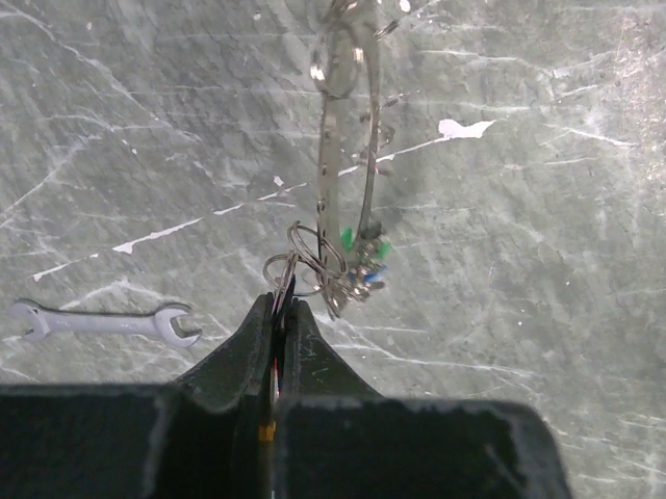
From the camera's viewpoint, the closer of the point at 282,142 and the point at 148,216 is the point at 282,142.
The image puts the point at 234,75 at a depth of 310 millimeters.
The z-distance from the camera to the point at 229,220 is 359 millimeters.
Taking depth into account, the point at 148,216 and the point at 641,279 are 372 millimeters apart.
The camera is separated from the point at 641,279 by 311 millimeters.
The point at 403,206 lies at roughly 324 millimeters from the camera.
